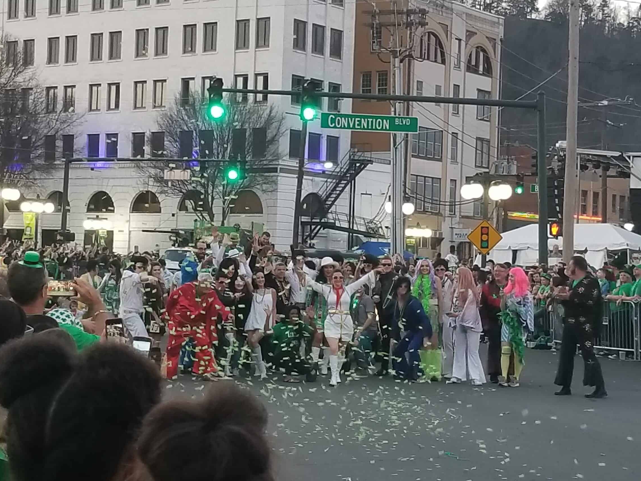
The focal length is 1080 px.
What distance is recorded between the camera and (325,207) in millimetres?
58152

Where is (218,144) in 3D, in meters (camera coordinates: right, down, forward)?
(-5.23, -4.92, 55.31)

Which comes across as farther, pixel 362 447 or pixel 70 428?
pixel 362 447

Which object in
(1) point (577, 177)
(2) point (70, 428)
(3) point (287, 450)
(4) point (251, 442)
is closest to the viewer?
(4) point (251, 442)

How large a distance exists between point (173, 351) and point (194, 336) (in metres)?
0.40

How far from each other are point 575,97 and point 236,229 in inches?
821

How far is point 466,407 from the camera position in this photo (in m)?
13.8

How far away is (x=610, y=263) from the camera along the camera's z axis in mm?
27412

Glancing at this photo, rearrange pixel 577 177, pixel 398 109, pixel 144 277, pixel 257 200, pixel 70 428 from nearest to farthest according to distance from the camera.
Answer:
pixel 70 428 < pixel 144 277 < pixel 577 177 < pixel 398 109 < pixel 257 200

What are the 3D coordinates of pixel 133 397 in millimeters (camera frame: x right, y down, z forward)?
(-453, 381, 2627)

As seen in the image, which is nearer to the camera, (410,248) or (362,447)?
(362,447)

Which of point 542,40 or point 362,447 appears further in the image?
point 542,40

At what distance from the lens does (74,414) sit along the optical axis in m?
2.54

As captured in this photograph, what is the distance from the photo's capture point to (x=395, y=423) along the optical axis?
12.2 meters

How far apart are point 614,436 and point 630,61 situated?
5175 cm

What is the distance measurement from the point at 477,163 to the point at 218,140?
2133 centimetres

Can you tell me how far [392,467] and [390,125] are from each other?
10851 mm

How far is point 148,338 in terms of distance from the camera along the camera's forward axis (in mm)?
12717

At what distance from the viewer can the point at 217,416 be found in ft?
6.90

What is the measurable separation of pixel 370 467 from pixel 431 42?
58.5 m

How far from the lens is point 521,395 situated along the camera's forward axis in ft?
50.7

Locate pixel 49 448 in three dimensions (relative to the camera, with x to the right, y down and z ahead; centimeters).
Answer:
(-63, 49, 253)

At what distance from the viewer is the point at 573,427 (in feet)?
39.7
